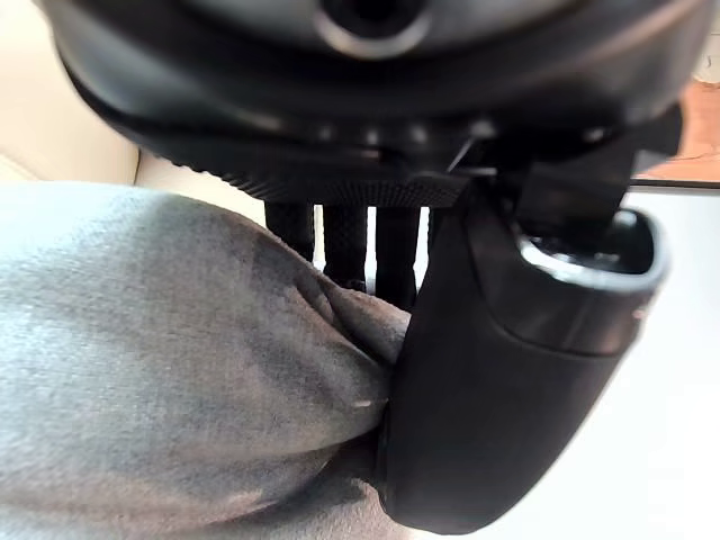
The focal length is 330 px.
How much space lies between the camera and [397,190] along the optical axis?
69 millimetres

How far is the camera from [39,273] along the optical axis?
0.060 meters

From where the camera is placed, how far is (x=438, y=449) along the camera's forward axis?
65 mm

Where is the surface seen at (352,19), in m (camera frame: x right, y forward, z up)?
(-0.002, 0.038, 0.030)

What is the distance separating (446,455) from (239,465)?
0.039 metres

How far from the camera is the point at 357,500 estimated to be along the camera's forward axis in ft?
0.260

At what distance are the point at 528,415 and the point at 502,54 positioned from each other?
5.2 centimetres

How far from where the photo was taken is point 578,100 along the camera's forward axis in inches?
1.74

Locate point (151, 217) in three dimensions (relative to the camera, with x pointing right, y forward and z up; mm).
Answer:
(-45, 67, 14)

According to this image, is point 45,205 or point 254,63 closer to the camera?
point 254,63

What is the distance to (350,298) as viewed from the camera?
7.5cm

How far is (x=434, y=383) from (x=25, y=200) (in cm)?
8.9

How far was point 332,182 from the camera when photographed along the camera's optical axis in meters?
0.064

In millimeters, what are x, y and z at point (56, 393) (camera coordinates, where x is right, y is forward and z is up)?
(-53, 56, -18)

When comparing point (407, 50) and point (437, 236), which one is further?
point (437, 236)

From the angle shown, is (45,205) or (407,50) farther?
(45,205)

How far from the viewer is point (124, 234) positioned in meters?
0.066

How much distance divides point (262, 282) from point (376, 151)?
0.111 feet

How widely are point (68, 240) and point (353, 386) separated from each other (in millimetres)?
62

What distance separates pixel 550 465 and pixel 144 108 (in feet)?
0.291

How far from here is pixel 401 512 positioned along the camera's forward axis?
0.076 m
